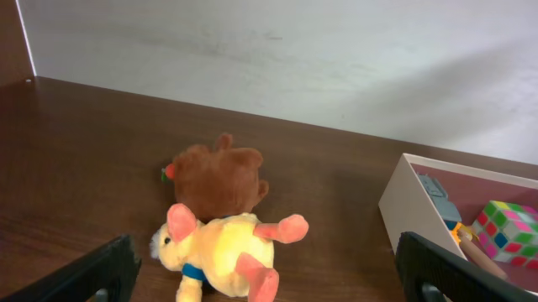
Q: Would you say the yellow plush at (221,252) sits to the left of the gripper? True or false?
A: true
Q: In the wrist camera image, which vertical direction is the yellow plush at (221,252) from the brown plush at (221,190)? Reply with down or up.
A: down
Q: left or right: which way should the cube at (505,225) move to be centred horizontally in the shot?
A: left
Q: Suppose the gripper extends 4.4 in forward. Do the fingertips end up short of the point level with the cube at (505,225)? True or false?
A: true
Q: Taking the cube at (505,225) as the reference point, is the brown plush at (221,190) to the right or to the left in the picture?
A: left
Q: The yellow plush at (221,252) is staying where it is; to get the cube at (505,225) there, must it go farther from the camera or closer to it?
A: closer
